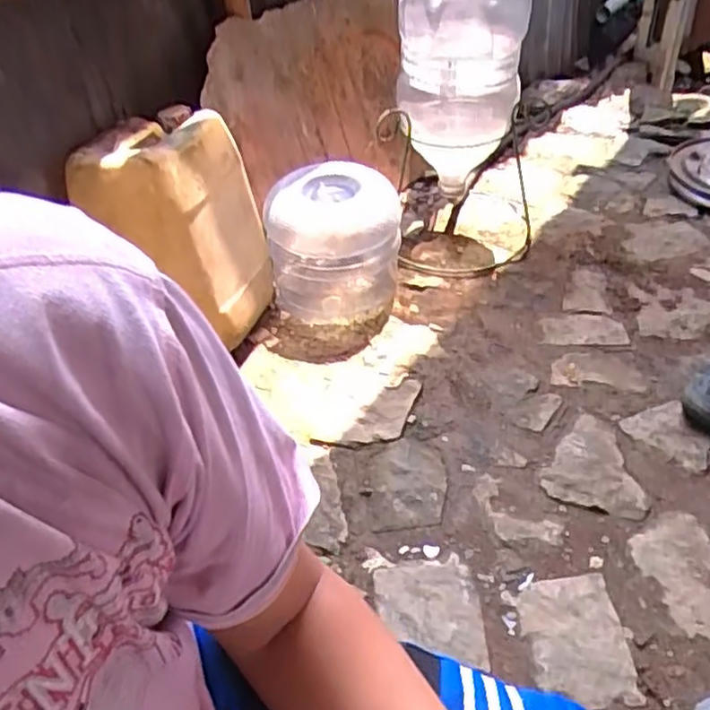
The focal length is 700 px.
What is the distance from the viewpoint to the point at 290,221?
1.271 m

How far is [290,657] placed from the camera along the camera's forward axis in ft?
1.502

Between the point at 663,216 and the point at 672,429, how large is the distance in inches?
26.62

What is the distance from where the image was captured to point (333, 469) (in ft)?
3.713

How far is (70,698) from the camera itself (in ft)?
0.877

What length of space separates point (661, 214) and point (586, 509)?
88.5 centimetres

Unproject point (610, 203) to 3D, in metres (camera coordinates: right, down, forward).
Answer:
(0.613, -0.364, 1.689)

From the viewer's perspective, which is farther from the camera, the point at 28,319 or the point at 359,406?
the point at 359,406

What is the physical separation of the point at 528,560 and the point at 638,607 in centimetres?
15.7

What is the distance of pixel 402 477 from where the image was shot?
1.133 meters

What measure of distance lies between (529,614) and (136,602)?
0.800 meters

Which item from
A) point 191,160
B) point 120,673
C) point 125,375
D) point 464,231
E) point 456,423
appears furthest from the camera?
point 464,231

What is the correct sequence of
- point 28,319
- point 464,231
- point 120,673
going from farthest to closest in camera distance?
point 464,231
point 120,673
point 28,319

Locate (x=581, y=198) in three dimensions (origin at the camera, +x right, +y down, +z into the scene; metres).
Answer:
(0.560, -0.387, 1.744)

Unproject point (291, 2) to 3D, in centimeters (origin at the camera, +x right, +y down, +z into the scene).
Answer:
(-11.7, -65.4, 130.6)

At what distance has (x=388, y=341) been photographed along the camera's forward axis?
135.3cm

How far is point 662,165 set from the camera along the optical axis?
1.858 m

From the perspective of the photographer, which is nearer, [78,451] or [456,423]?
[78,451]

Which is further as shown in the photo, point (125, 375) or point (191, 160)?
point (191, 160)

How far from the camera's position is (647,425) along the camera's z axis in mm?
1195

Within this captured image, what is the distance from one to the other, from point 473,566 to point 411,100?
2.824 ft

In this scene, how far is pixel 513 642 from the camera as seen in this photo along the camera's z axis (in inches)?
37.05

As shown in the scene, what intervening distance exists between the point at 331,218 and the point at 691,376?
2.328ft
